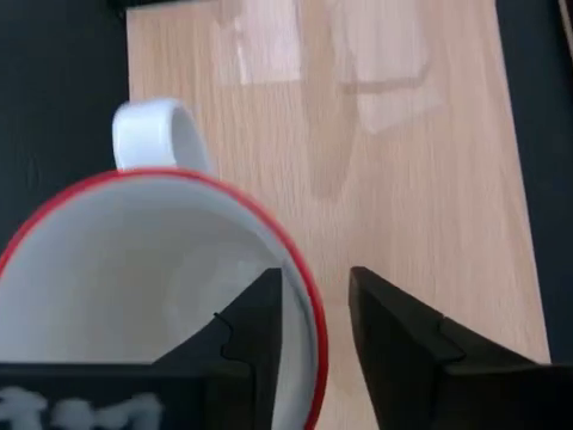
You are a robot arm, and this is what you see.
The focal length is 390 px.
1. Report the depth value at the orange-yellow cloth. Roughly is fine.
Not found
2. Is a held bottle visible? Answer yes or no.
No
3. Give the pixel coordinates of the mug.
(134,312)
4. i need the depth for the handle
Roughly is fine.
11 cm
